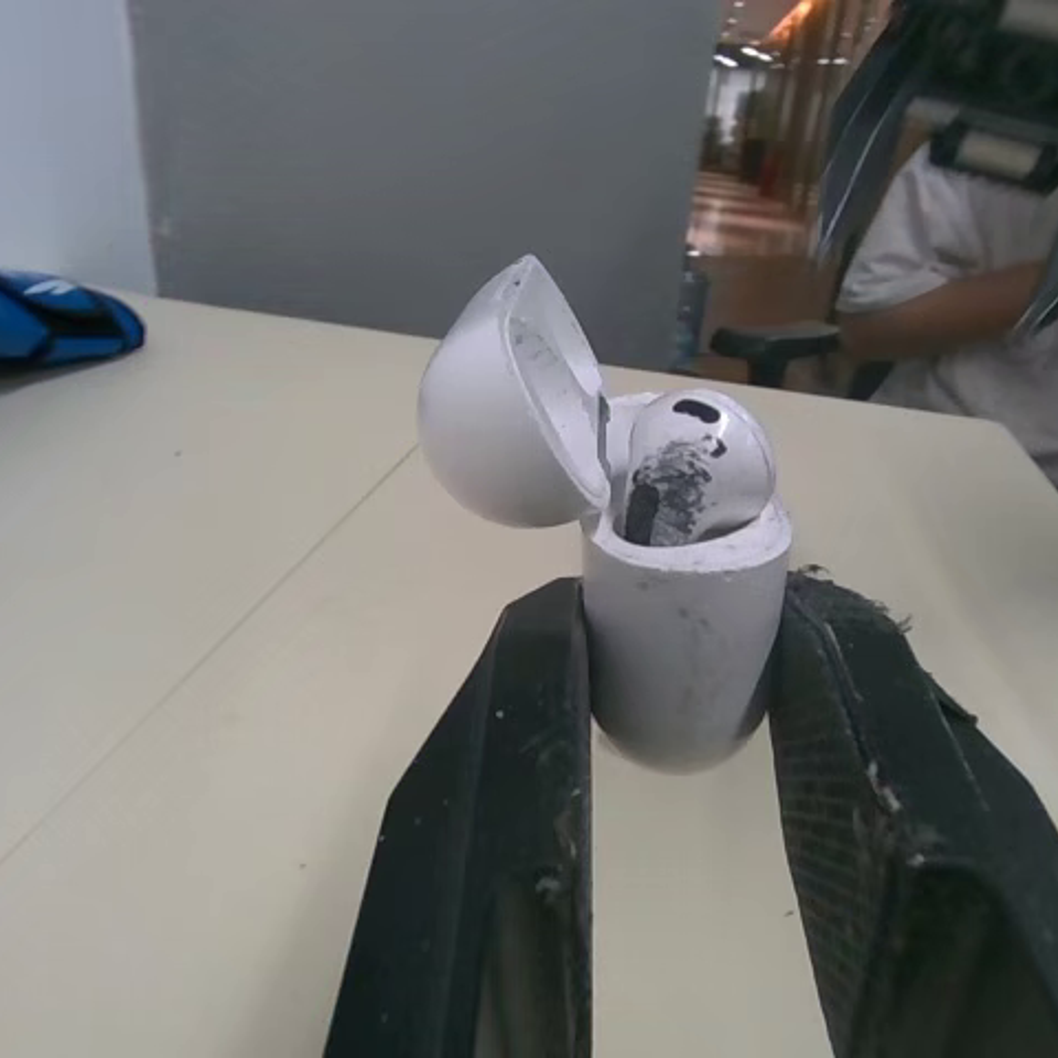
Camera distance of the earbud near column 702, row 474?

Estimated at 7.8 centimeters.

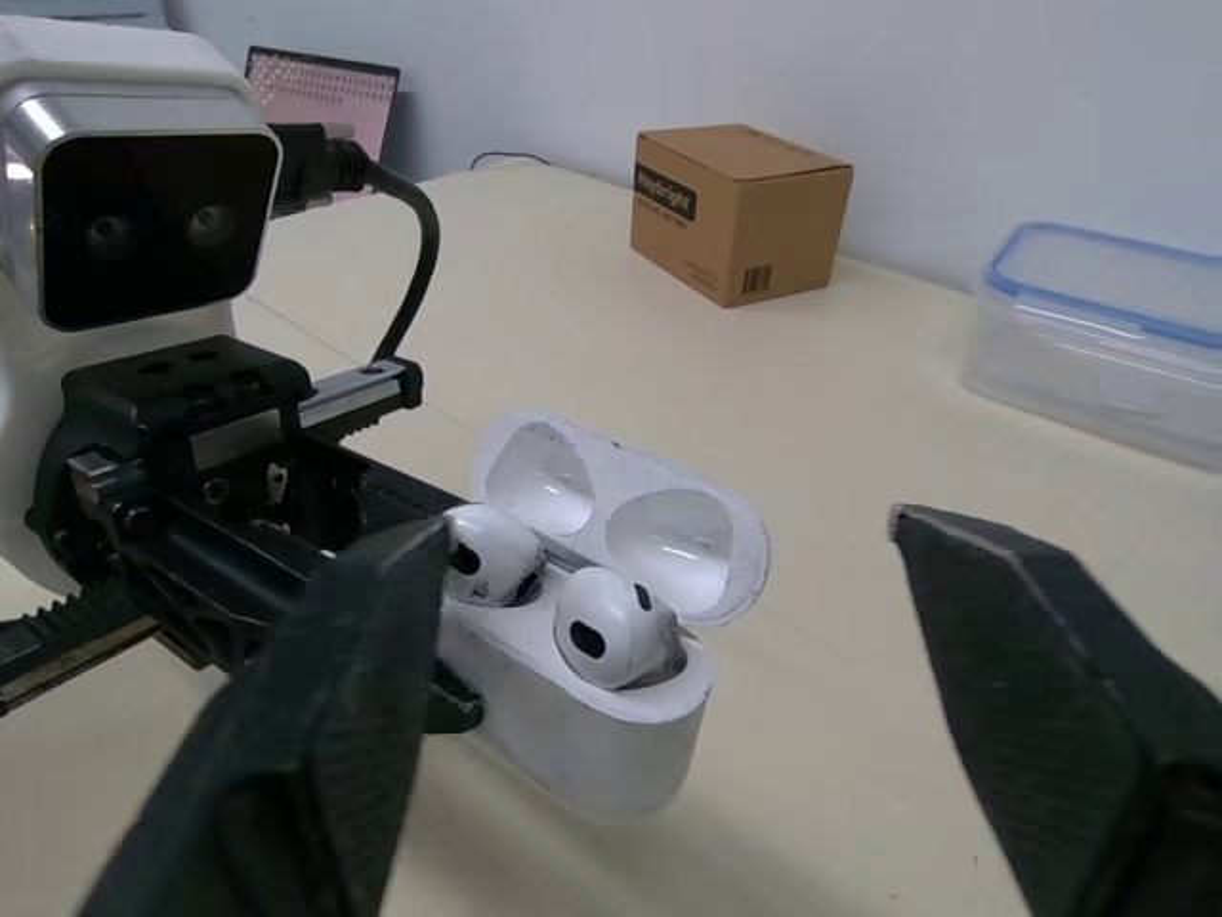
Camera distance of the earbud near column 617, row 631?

Estimated at 9.8 centimeters.

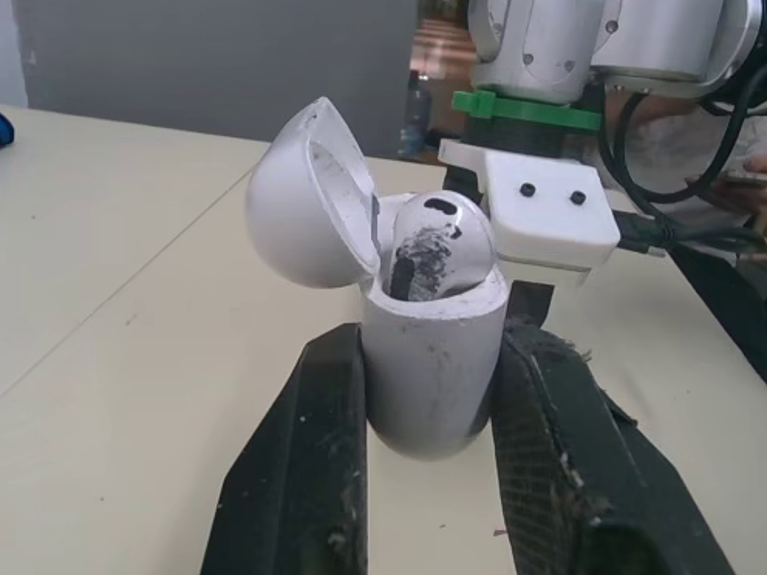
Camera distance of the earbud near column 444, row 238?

Estimated at 7.9 centimeters.

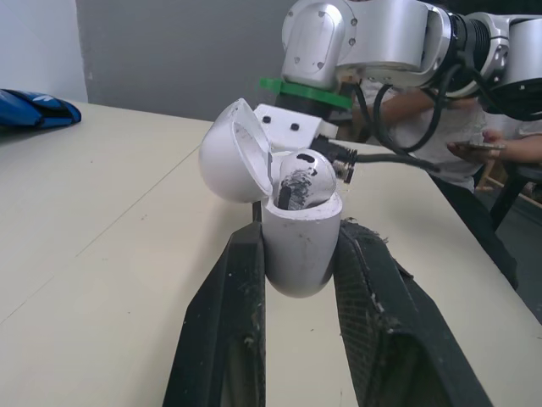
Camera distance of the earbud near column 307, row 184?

Estimated at 7.9 centimeters.

